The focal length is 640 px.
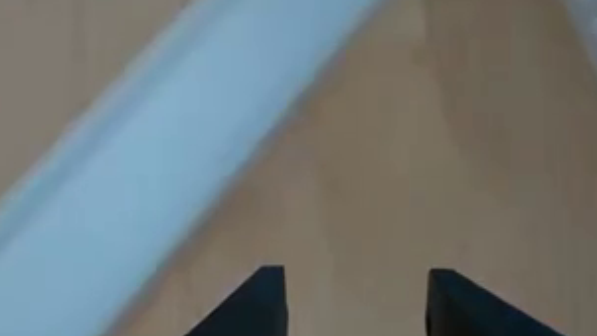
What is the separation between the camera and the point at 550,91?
0.706 ft

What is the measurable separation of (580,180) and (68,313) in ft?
0.520

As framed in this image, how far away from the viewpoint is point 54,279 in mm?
186

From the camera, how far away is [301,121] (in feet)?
0.692

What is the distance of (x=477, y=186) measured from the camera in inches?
7.82

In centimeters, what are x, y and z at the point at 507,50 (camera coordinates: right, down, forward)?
(7.2, -4.0, 22.3)

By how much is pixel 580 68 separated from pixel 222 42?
0.401 ft

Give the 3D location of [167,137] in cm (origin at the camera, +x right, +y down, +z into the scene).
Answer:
(-4.3, -1.0, 20.8)

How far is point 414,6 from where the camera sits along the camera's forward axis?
233 mm

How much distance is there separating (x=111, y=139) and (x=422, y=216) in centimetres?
10.2

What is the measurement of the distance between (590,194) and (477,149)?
3.6 cm

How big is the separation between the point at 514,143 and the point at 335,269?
0.236ft

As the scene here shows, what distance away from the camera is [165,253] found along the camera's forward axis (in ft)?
0.622

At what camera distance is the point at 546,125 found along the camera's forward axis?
20.9cm

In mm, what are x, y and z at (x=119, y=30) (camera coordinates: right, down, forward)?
(-64, -49, 230)

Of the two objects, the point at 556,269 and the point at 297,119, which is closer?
the point at 556,269

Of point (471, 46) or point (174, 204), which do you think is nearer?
point (174, 204)

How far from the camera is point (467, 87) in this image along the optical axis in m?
0.216

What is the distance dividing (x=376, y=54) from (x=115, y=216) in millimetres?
103

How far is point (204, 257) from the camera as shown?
0.619 feet

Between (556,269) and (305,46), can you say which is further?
(305,46)
